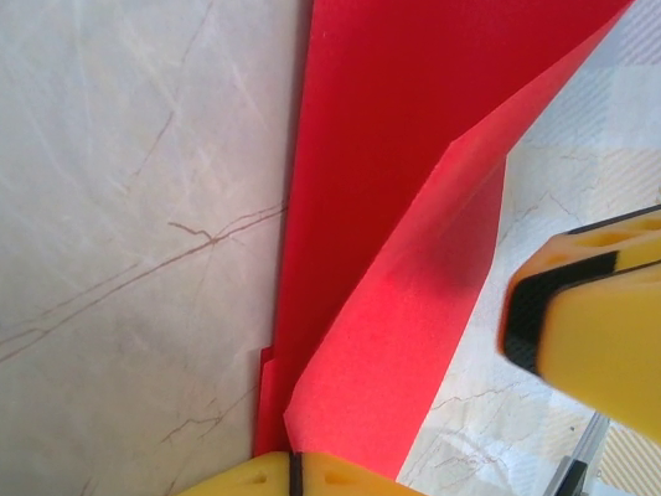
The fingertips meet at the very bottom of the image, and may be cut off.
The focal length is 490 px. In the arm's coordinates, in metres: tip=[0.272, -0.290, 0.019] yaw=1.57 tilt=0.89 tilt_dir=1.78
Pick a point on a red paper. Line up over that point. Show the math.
Red paper: at (390, 244)
Going straight down, the gripper lands at: (282, 472)
Error right in the image ≈ 0.020 m
Error up in the image ≈ 0.043 m
Image right, in the arm's axes = (cos(yaw), sin(yaw)) = (cos(1.57), sin(1.57)) = (0.001, 1.000)
Image up, in the arm's axes = (-sin(yaw), cos(yaw)) = (-1.000, 0.001)
Move = error right × image right + error up × image up = 0.020 × (0.001, 1.000) + 0.043 × (-1.000, 0.001) = (-0.043, 0.020) m
Goal = tip + move = (0.272, -0.290) + (-0.043, 0.020) = (0.229, -0.270) m
Distance to move = √((-0.043)² + 0.020²) = 0.047 m
Lined up to begin with (within 0.02 m)? 0.047 ≥ 0.02, so no
